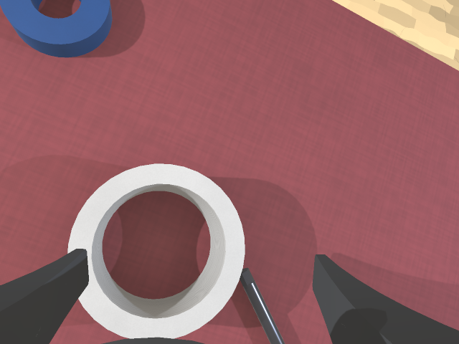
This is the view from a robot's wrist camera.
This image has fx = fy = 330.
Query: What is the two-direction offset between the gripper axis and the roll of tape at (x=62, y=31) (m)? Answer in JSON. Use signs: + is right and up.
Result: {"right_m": -0.102, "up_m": 0.107}
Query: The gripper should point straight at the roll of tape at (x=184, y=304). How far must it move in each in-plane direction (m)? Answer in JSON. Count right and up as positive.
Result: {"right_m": -0.017, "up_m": -0.060}
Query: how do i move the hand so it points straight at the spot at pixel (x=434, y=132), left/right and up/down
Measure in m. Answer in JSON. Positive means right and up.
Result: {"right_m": 0.203, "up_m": 0.033}
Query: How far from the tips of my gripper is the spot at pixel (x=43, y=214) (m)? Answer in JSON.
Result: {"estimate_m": 0.148}
